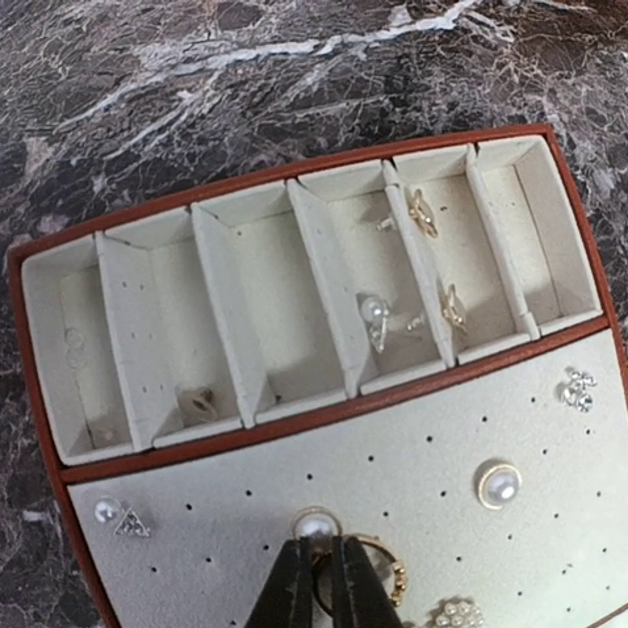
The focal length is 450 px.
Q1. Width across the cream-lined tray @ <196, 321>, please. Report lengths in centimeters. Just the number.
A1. 5.4

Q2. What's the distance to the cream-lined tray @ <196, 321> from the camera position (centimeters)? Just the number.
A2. 11.9

